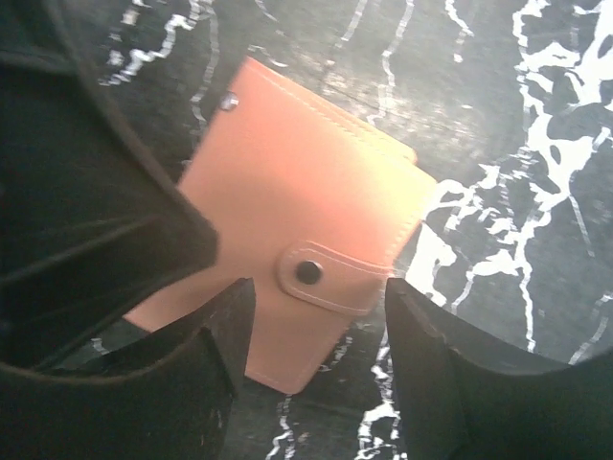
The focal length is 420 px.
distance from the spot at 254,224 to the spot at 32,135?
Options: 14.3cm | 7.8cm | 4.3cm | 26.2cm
7.8cm
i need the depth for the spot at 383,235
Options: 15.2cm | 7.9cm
15.2cm
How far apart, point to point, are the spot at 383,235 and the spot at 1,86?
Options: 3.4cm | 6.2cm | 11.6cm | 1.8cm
11.6cm
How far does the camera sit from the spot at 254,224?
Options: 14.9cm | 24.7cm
14.9cm
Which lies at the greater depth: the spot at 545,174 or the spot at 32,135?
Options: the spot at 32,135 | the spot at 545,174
the spot at 545,174
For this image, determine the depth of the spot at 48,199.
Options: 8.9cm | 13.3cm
8.9cm
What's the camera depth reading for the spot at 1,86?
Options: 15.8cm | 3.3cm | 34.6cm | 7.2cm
7.2cm
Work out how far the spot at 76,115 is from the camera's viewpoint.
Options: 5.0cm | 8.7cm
8.7cm
